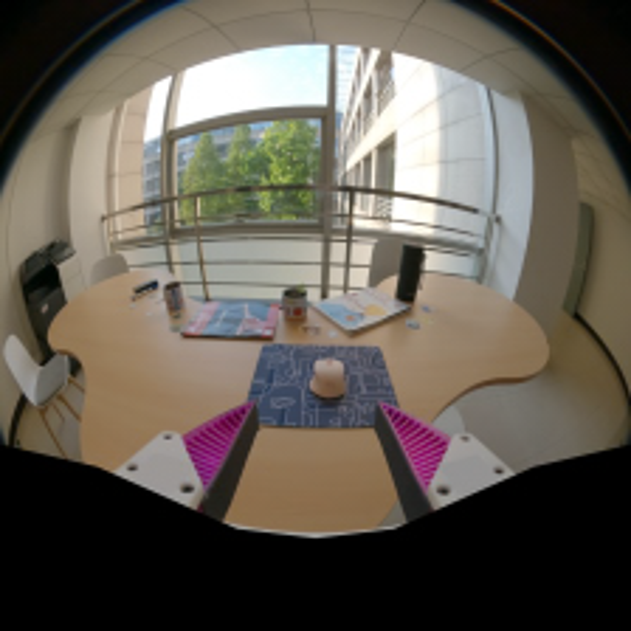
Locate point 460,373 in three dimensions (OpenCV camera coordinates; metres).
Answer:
(0.364, 0.147, 0.531)

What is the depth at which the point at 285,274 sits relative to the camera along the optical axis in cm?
213.8

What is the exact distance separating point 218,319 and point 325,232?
1.440m

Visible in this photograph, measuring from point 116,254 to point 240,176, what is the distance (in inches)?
48.02

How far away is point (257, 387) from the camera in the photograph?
0.494 metres

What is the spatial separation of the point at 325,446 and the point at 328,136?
202.0 centimetres

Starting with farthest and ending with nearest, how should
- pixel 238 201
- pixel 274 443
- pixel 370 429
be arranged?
pixel 238 201
pixel 370 429
pixel 274 443

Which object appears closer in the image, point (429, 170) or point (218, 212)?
point (218, 212)

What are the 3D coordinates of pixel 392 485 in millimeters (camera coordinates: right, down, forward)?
(122, 270, 304)

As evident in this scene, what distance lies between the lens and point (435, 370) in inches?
21.59

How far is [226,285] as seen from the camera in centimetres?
222.3

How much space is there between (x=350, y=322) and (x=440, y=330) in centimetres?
29.1

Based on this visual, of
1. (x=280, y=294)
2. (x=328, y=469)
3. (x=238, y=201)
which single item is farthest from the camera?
(x=280, y=294)

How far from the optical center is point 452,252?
1956 millimetres

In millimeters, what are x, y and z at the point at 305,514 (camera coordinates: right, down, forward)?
(-15, 288, 266)

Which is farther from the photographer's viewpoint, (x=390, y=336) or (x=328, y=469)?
(x=390, y=336)

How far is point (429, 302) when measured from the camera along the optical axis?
0.880 metres

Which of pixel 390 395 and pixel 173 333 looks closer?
pixel 390 395

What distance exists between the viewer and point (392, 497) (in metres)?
0.286

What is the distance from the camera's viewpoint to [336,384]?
471mm

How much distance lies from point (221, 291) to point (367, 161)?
1.888 meters

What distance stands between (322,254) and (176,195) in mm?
1469

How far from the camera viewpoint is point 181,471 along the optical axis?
67 mm
